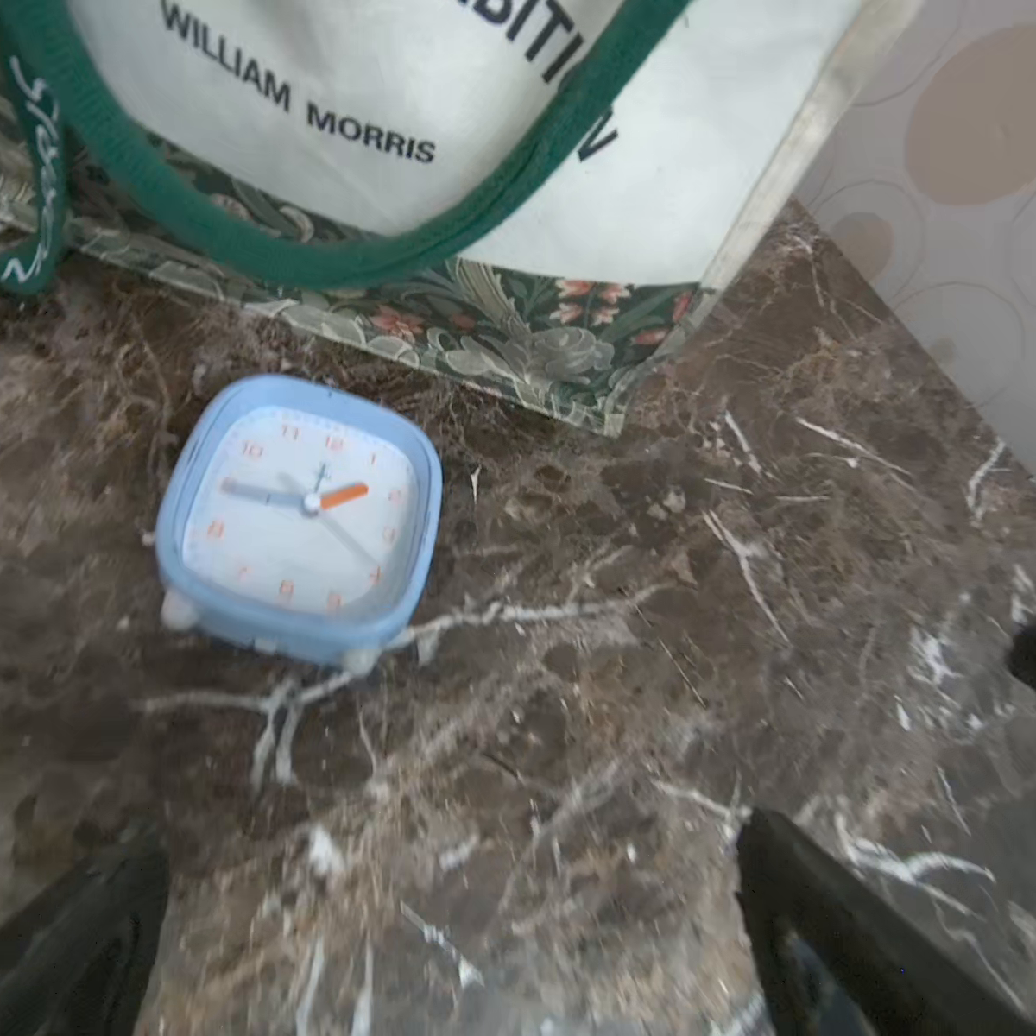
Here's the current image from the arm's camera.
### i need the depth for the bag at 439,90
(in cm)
15.1 centimetres

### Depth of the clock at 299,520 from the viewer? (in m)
0.211 metres

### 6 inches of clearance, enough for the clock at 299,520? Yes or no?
yes

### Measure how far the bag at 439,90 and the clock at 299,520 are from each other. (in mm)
132 millimetres

